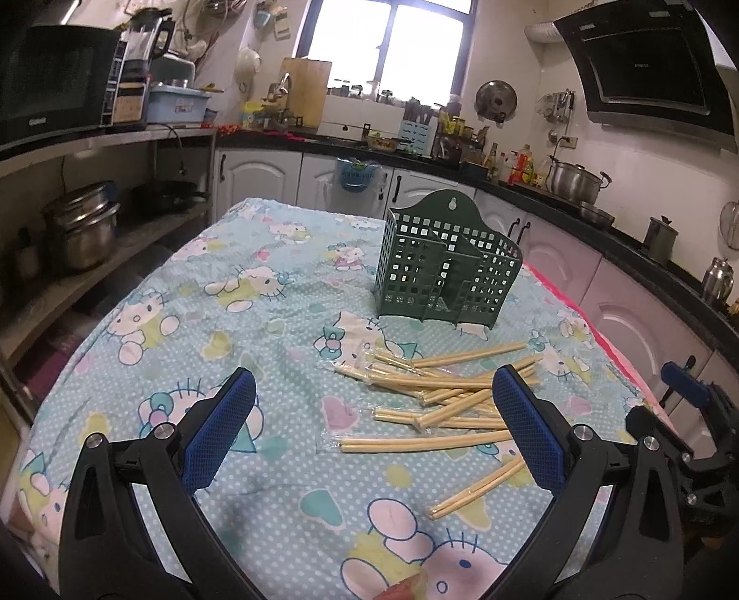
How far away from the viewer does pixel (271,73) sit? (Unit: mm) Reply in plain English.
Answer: Relative to the camera, pixel (271,73) sits at a depth of 1296 millimetres.
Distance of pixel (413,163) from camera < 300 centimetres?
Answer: yes
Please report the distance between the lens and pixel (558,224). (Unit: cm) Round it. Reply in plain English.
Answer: In this image, the depth of pixel (558,224) is roughly 70 centimetres.
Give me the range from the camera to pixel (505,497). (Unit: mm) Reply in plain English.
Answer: From where the picture was taken, pixel (505,497) is about 164 millimetres away.
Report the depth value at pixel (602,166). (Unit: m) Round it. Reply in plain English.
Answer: The depth of pixel (602,166) is 0.97 metres.
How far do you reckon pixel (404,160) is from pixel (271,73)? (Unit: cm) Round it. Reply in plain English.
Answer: The 3D distance between pixel (404,160) and pixel (271,73) comes to 110 centimetres.
